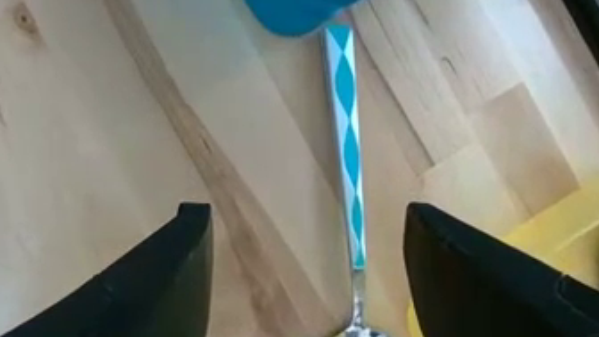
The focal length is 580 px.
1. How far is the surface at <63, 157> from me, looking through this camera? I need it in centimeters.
25.1 cm, roughly.
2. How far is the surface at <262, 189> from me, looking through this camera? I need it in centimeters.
27.7 cm, roughly.
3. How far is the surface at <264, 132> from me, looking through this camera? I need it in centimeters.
28.0 cm, roughly.
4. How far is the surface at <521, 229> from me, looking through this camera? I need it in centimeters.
30.8 cm, roughly.
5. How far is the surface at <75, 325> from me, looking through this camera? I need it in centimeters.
6.3 cm, roughly.
